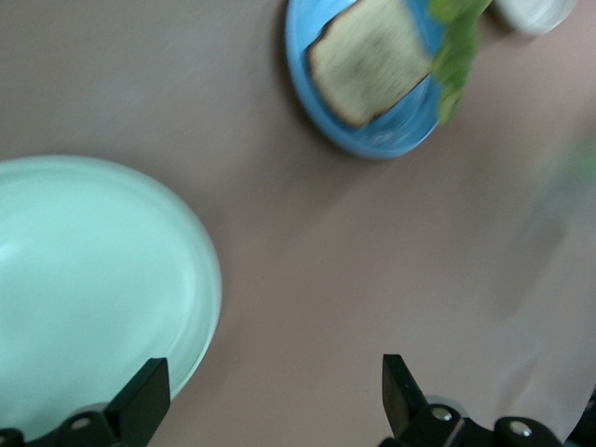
**The slice's position minus the fingertip position, in camera axes x right, y up, z backward, units of cm: what is it?**
[7.4, 22.0, -17.1]

